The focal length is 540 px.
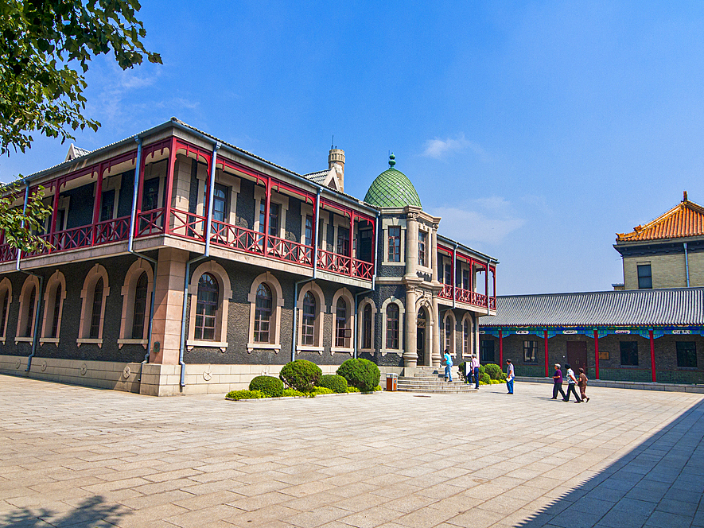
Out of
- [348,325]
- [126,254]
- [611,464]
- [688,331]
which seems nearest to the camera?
[611,464]

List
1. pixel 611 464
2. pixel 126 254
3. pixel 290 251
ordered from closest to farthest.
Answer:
pixel 611 464
pixel 126 254
pixel 290 251

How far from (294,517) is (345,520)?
1.63ft

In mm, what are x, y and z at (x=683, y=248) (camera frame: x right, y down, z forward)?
(25590, -1199, 42293)

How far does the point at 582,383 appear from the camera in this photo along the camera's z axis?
21640mm

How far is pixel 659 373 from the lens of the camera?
33.2 m

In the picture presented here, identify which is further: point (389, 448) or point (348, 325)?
point (348, 325)

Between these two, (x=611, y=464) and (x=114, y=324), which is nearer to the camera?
(x=611, y=464)

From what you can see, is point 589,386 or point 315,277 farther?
point 589,386

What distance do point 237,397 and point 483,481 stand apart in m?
10.1

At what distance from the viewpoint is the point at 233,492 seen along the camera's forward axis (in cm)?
602

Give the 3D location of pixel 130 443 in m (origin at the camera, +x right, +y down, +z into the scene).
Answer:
(-3.56, 2.88, 8.60)

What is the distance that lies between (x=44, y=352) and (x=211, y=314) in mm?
7865

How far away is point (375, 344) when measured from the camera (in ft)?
83.1

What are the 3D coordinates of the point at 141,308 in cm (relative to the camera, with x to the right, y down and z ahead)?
(-722, 151, 1831)

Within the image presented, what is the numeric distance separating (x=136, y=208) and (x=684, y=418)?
18.2 metres

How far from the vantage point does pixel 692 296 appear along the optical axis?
35.5 metres

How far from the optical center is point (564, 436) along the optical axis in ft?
38.1

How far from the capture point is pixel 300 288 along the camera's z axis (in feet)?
72.7

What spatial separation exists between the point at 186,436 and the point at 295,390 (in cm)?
867

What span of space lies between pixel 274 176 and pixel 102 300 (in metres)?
7.75

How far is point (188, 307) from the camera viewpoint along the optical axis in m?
17.4

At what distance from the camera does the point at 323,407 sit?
599 inches
